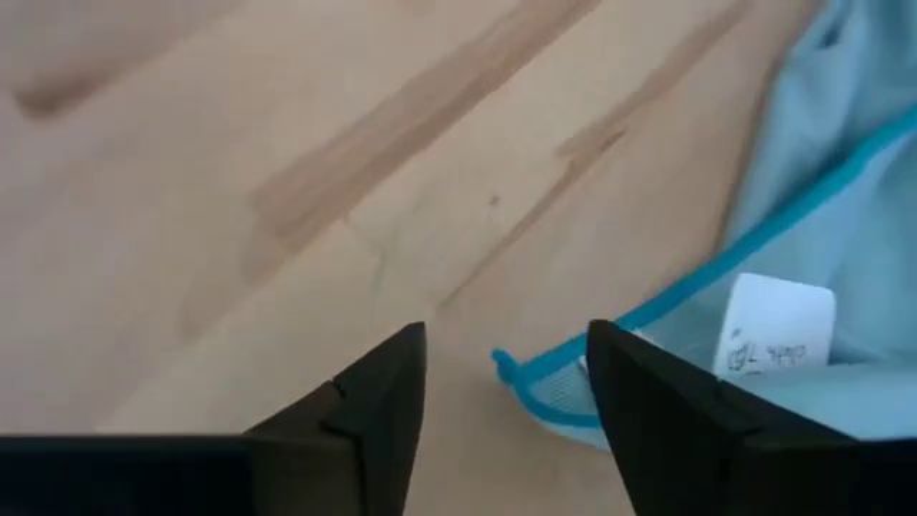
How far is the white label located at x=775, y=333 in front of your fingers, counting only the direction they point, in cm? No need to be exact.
Roughly 4 centimeters

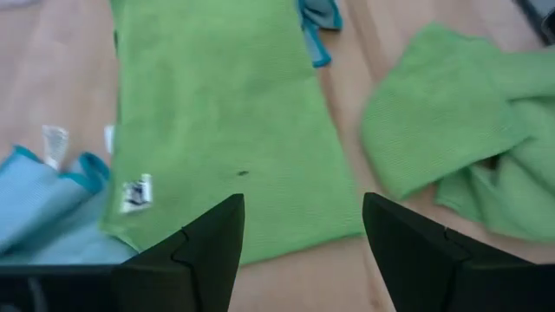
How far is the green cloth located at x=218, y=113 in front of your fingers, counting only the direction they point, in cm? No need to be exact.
Roughly 16 centimeters

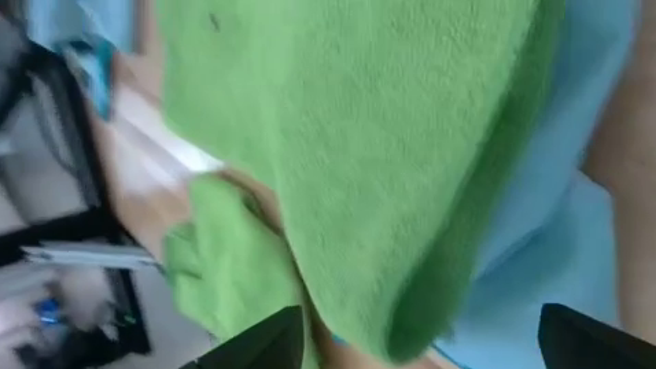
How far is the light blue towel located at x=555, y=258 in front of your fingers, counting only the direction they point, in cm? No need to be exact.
Roughly 3 centimeters

